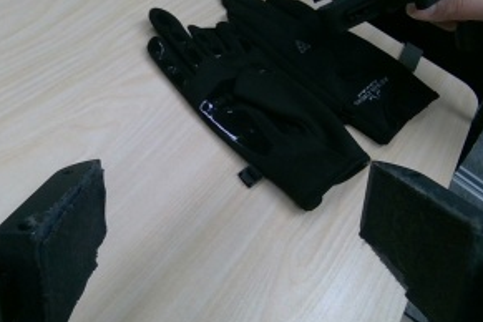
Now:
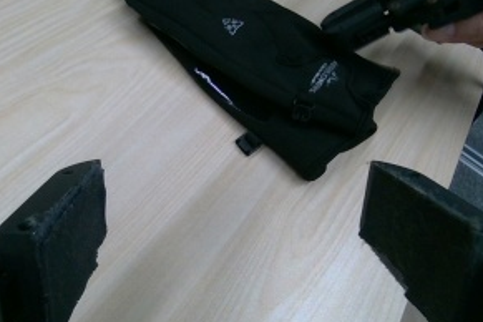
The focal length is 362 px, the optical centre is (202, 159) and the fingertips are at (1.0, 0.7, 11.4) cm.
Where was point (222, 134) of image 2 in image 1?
[225, 167]
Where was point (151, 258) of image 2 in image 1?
[161, 283]
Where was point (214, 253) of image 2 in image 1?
[218, 279]
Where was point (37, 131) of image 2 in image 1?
[57, 165]
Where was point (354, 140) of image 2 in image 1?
[347, 173]
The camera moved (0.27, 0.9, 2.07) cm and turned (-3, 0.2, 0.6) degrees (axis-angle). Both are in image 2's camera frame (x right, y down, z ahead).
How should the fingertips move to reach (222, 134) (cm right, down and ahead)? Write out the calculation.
In image 1: (225, 167)
Lens distortion: small
Corrected for the turn = (225, 167) rotated by (3, -0.2, -0.6) degrees = (224, 148)
Parallax in y = 148 - 134 = 14 px
Pixels from centre = 148 - 159 = -11 px
Depth = (focal length * move down - pixels from centre * move ahead) / parallax = (362 * 0.9 - (-11) * 2.07) / 14 = (325.8 - (-22.77)) / 14 = 348.57 / 14 = 24.9 cm
Right of the camera = (x - centre x) * depth / focal length = (222 - 202) * 24.9 / 362 = 1.4 cm
Down from the camera = (y - centre y) * depth / focal length = (134 - 159) * 24.9 / 362 = -1.7 cm
From the fingertips = (right, down, depth) - fingertips = (1.4, -1.7, 24.9) - (1.0, 0.7, 11.4) = (0.4, -2.4, 13.5) cm
Between the fingers? no
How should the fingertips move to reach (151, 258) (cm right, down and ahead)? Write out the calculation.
In image 1: (161, 283)
Lens distortion: small, but the parallax is too slight for a reliable depth
Depth by eye ≈ 19.3 cm
Right of the camera = (x - centre x) * depth / focal length = (151 - 202) * 19.3 / 362 = -2.7 cm
Down from the camera = (y - centre y) * depth / focal length = (258 - 159) * 19.3 / 362 = 5.3 cm
From the fingertips = (right, down, depth) - fingertips = (-2.7, 5.3, 19.3) - (1.0, 0.7, 11.4) = (-3.7, 4.6, 7.9) cm
Between the fingers? no
